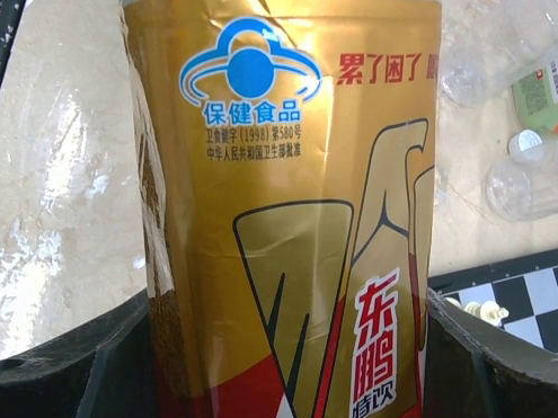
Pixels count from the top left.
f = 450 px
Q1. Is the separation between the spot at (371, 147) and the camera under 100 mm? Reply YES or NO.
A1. YES

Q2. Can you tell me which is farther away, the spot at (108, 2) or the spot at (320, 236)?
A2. Looks like the spot at (108, 2).

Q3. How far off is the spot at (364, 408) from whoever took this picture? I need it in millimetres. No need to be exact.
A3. Close to 93 mm.

